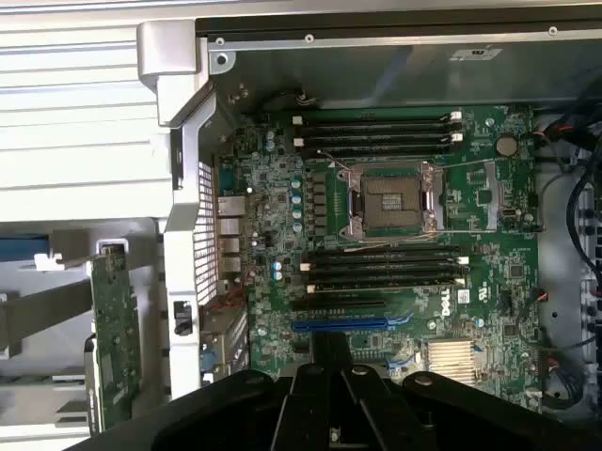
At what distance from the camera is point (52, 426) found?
14.88 inches

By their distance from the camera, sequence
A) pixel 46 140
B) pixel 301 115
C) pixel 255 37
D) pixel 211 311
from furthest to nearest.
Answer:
pixel 46 140 → pixel 301 115 → pixel 211 311 → pixel 255 37

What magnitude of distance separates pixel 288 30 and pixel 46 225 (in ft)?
1.064

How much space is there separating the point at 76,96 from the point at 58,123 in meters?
0.034

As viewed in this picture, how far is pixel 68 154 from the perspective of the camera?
378 millimetres

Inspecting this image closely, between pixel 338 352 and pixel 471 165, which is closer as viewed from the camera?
pixel 338 352

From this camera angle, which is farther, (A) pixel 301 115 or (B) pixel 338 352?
(A) pixel 301 115

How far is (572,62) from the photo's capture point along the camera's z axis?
0.262m

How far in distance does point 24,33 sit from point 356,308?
0.434 meters

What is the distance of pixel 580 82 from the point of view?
30.3 cm

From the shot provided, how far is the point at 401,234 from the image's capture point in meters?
0.354

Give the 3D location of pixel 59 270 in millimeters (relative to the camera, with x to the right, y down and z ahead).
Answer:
(-244, 41, 372)

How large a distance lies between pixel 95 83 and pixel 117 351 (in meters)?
0.267

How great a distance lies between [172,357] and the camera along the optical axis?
20.7 centimetres

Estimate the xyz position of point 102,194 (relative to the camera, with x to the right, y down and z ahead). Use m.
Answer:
(-0.203, -0.037, 0.379)

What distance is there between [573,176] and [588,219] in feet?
0.151

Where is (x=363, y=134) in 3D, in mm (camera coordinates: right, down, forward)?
(60, -90, 352)

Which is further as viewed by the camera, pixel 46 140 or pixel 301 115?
pixel 46 140

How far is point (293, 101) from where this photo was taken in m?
0.332

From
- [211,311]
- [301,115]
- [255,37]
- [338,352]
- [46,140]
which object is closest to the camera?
[338,352]

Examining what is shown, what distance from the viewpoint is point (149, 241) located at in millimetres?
374

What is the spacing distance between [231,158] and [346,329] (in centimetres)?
19.6

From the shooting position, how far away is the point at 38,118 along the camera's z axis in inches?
14.83
